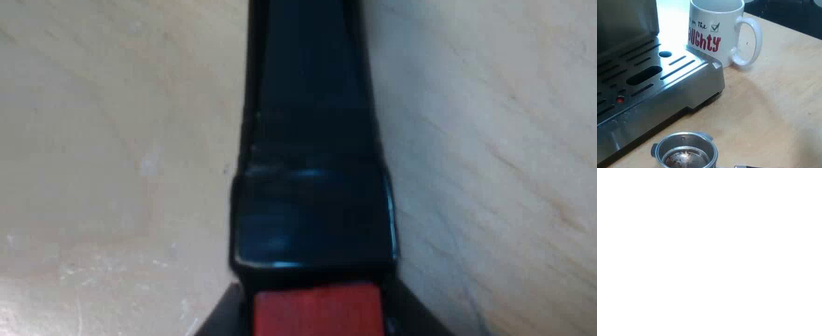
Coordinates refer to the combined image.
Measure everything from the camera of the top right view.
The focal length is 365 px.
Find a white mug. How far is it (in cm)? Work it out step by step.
Position in the image: (719, 27)
Opposite edges: (689, 28), (760, 31)
Size in the image = √((760 − 689)² + (31 − 28)²) = 71 px
True size ≈ 10.9 cm
Distance from the camera = focal length × true size / size in the image = 365 × 10.9 / 71 = 56.0 cm
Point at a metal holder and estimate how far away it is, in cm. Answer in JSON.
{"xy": [685, 162], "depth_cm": 36.1}
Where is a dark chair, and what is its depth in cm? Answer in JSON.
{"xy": [796, 1], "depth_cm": 113.4}
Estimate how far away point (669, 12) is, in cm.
74.0
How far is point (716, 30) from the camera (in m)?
0.537
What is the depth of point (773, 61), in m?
0.610
